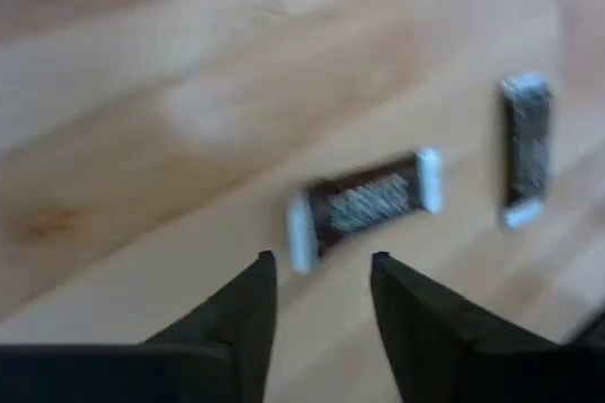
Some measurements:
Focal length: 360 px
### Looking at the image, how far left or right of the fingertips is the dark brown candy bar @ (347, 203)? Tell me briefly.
Should be 1.2 cm right.

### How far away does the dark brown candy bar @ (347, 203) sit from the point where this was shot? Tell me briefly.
The dark brown candy bar @ (347, 203) sits about 14.9 cm away.

